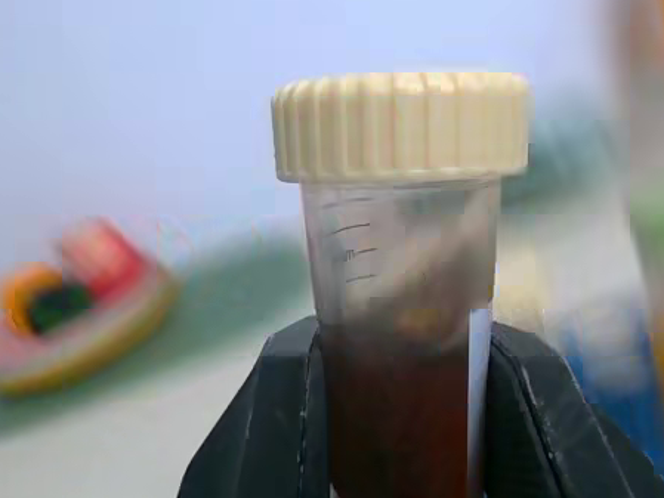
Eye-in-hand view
* **viewer distance to the point at (101,315):** 51 cm
* **camera-to-point at (178,291) distance:** 59 cm
* **d(the point at (101,315), the point at (178,291)):** 9 cm
* **the point at (351,296) depth estimate:** 8 cm
* **spatial distance the point at (436,356) to the point at (340,439):** 2 cm
* **the point at (442,145) to the point at (351,296) straight line:** 2 cm
* **viewer distance to the point at (366,398):** 8 cm
* **the point at (340,439) observed depth:** 8 cm
